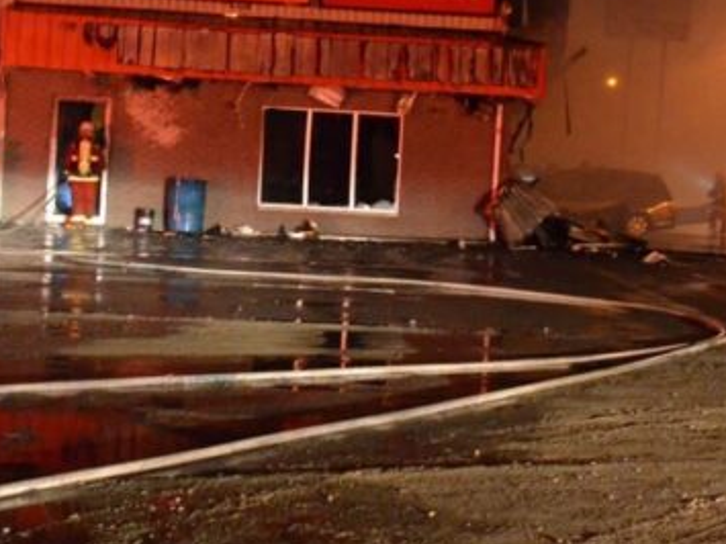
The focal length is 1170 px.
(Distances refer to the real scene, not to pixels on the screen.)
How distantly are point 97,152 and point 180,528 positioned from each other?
13974mm

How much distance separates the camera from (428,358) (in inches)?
328

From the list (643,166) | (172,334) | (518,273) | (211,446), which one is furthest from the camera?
(643,166)

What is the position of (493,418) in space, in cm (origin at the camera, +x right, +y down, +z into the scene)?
(73, 80, 657)

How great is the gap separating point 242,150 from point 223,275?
5.74 meters

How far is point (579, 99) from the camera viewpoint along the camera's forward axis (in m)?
55.6

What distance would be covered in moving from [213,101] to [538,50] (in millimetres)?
5108

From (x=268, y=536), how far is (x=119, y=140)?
14215 millimetres

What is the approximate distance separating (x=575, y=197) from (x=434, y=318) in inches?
562

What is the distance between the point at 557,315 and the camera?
1086cm

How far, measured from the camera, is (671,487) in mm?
5294

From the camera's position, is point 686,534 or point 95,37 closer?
point 686,534

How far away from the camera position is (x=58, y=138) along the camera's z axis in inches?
710

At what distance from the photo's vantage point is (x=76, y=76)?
705 inches

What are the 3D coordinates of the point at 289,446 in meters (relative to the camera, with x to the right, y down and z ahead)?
(-0.35, 0.84, 5.84)

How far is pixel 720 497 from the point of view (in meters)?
5.14

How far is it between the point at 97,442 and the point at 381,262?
31.0 ft

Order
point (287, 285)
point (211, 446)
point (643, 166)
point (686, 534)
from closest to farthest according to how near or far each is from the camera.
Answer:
point (686, 534) → point (211, 446) → point (287, 285) → point (643, 166)

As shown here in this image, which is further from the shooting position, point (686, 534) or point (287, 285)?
point (287, 285)

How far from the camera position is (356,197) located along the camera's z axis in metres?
18.5

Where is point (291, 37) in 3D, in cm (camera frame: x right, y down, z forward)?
(-109, -356, 1767)

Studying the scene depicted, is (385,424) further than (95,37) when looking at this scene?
No

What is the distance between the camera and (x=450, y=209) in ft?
60.9
